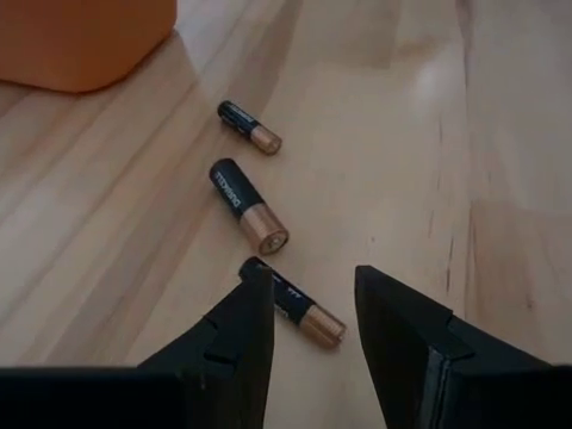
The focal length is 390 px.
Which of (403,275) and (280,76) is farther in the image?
(280,76)

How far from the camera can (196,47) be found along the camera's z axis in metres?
0.267

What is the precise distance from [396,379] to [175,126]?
0.574 ft

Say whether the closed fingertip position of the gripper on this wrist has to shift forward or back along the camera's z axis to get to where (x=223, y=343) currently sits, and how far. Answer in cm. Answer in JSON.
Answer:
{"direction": "back", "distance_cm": 4.6}

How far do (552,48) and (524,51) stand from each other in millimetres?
20

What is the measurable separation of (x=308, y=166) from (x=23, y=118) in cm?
16.5

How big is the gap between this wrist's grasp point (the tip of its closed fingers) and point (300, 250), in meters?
0.048

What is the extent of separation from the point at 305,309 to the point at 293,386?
0.081 ft

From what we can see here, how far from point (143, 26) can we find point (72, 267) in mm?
162

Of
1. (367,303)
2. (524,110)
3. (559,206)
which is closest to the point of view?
(367,303)

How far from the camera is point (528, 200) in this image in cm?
17.6

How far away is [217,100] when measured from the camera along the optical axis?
0.739ft

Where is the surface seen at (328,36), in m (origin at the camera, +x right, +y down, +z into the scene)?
(0.030, -0.128, 0.278)

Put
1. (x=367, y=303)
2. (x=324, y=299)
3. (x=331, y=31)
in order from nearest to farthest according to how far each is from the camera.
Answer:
(x=367, y=303), (x=324, y=299), (x=331, y=31)

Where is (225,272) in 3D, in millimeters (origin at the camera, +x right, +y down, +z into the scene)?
(-24, 23, 150)

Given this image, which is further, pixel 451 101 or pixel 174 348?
pixel 451 101

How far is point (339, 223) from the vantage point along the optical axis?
0.545ft

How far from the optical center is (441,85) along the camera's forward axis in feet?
0.779

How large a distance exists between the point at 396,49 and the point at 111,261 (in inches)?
8.94

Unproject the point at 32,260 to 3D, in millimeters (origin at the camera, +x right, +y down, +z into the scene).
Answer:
(-103, 19, 152)

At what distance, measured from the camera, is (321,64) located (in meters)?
0.252

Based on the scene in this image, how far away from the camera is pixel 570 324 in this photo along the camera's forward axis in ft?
0.451

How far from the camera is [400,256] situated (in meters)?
0.155

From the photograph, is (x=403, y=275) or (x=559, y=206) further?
(x=559, y=206)

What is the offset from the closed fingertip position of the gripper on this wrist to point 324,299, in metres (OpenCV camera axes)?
(0.007, 0.011, 0.033)

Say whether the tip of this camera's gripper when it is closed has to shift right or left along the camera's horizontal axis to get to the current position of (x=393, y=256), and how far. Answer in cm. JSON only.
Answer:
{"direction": "right", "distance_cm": 3.6}

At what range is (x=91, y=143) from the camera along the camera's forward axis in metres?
0.199
